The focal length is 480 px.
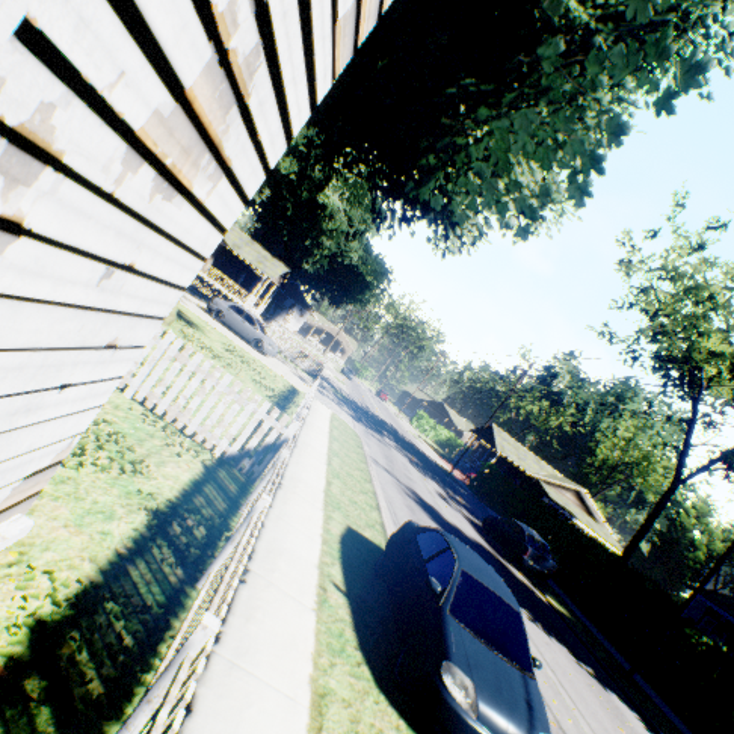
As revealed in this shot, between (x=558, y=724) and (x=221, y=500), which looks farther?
(x=558, y=724)

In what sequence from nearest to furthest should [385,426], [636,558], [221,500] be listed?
[221,500] → [385,426] → [636,558]

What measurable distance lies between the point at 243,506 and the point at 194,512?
1.18 metres

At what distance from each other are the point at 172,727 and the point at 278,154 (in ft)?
10.4

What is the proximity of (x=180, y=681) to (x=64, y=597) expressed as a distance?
2.14 meters

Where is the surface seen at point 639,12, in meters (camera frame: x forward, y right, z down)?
(8.65, 4.66, -6.02)

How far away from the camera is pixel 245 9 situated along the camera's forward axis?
184 cm

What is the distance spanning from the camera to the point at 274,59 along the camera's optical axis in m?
2.28

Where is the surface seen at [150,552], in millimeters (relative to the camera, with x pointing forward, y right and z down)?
(5417, -2489, 2135)

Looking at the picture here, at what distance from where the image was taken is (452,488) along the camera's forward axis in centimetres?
3271

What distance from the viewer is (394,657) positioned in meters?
6.55

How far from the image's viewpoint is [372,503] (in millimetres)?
13819

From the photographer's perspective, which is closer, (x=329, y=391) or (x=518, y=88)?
(x=518, y=88)

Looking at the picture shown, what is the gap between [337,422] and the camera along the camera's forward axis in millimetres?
24135

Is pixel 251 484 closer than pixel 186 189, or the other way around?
pixel 186 189

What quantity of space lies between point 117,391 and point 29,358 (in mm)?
7826

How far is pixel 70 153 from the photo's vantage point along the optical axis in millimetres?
1498

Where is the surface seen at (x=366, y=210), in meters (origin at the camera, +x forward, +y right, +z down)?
(58.72, -0.13, -18.40)

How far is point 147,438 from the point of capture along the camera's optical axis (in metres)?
8.09

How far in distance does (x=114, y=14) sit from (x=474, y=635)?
713 cm

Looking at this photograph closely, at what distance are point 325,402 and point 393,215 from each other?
13994 millimetres

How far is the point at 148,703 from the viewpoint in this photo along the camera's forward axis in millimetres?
2912

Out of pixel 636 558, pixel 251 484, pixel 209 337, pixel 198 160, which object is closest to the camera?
pixel 198 160
